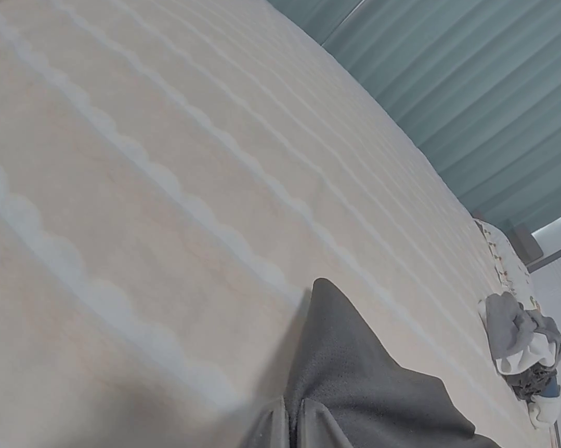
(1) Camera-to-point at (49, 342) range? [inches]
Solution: 3.0 inches
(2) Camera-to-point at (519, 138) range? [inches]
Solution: 46.4 inches
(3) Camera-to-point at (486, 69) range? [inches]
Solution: 43.5 inches
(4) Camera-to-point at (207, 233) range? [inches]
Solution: 6.0 inches
